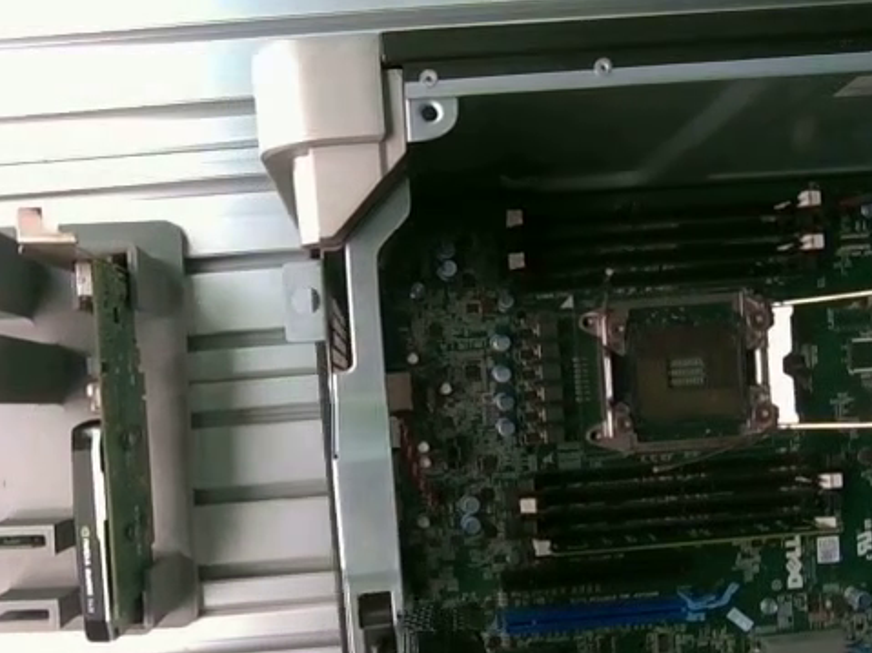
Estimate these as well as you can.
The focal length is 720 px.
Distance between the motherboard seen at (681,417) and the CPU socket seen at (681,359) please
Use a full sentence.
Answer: The distance of the motherboard seen at (681,417) from the CPU socket seen at (681,359) is about 3 cm.
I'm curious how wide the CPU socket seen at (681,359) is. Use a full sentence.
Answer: From the image, the width of the CPU socket seen at (681,359) is estimated at 8 cm.
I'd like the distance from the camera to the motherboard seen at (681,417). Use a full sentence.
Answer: From where the picture was taken, the motherboard seen at (681,417) is about 35 cm away.
